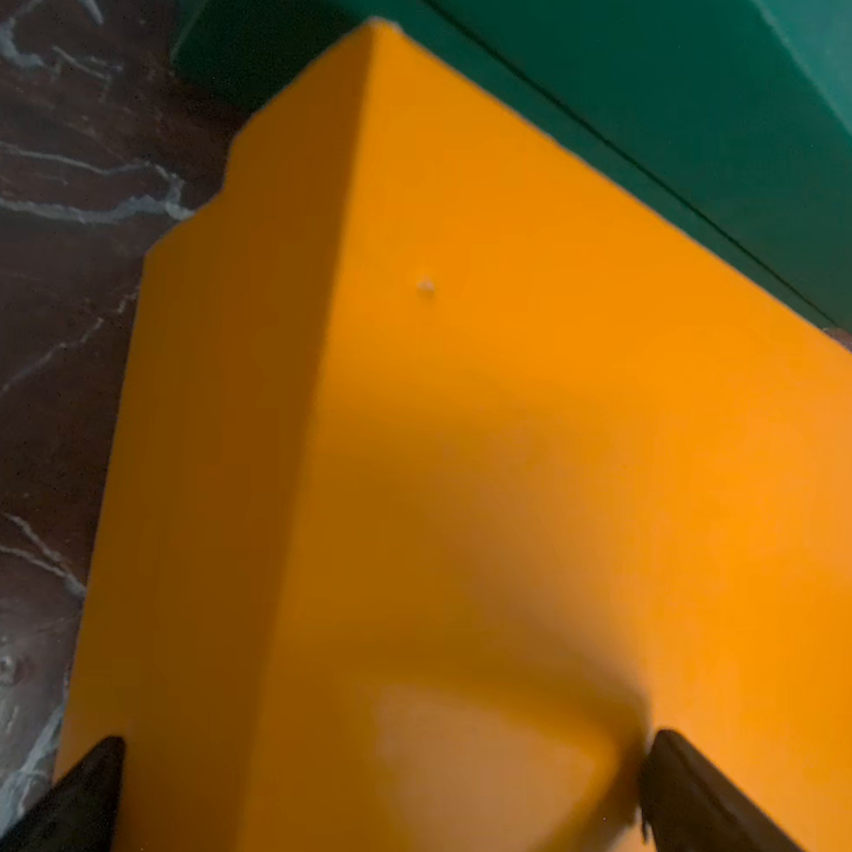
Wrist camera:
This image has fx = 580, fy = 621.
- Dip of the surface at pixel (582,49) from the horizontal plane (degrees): 89
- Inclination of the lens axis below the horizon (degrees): 52
